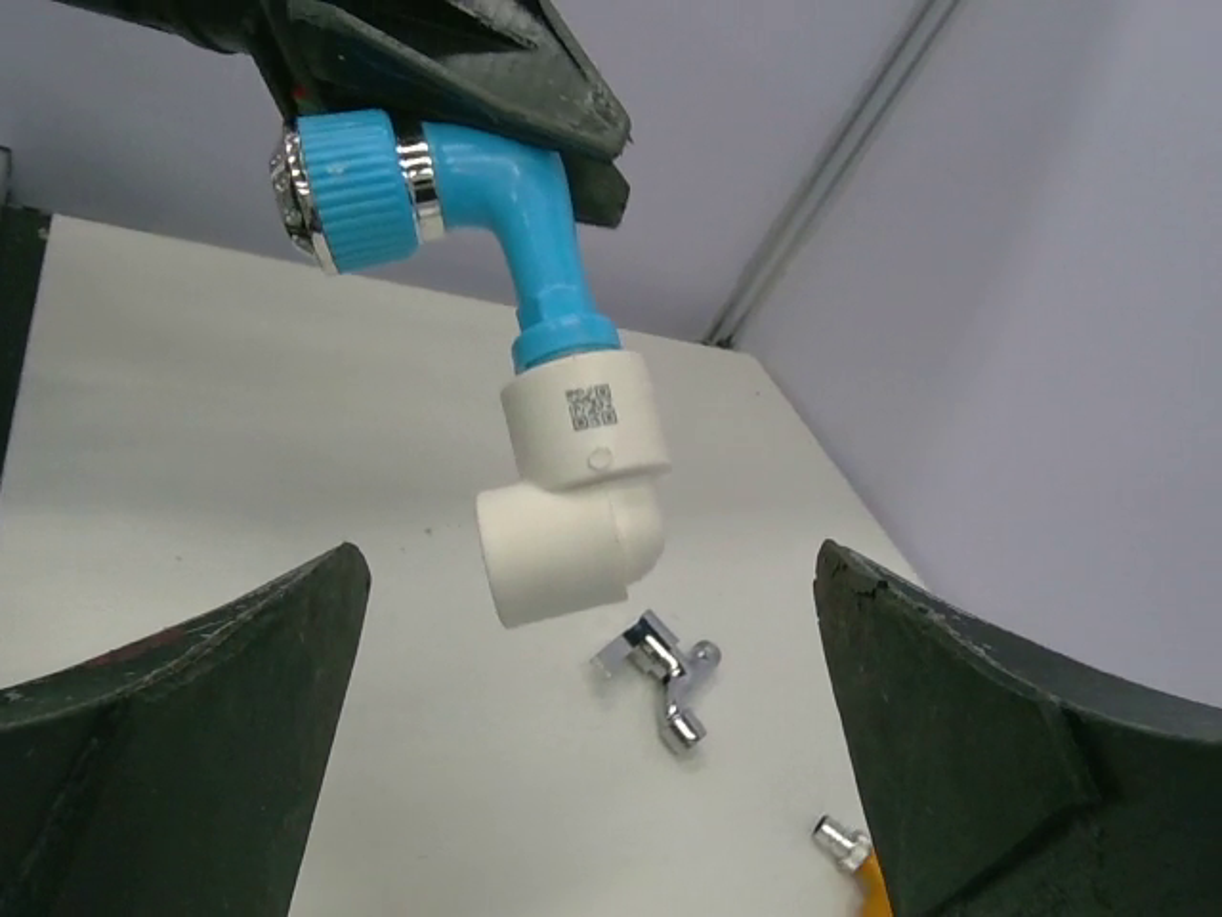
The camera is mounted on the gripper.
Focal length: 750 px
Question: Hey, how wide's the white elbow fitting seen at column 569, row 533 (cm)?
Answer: 4.5 centimetres

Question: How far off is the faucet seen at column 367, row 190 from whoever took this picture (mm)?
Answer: 177 millimetres

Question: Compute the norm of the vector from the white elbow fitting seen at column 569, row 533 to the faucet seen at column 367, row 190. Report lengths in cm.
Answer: 9.4 centimetres

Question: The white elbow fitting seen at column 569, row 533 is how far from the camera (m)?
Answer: 0.169 metres

